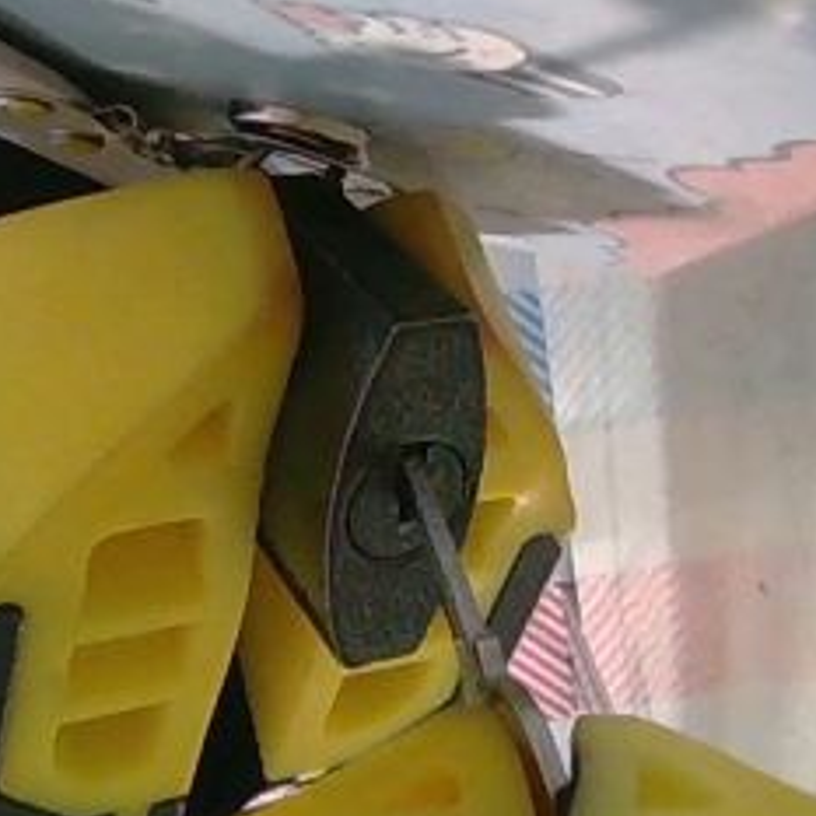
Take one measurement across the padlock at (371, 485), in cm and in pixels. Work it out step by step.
Actual size ≈ 3.8 cm
Endpoints: (360, 671), (388, 216)
Size in pixels = √((388 − 360)² + (671 − 216)²) = 456 px
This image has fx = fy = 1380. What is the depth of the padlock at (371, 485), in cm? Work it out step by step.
Distance from the camera = focal length × actual size / size in pixels = 1380 × 3.8 / 456 = 11.5 cm
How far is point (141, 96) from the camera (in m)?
0.113
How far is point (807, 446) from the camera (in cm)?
27.5
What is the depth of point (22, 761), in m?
0.114
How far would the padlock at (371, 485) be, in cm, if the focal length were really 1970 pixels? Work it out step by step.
Distance from the camera = focal length × actual size / size in pixels = 1970 × 3.8 / 456 = 16.4 cm
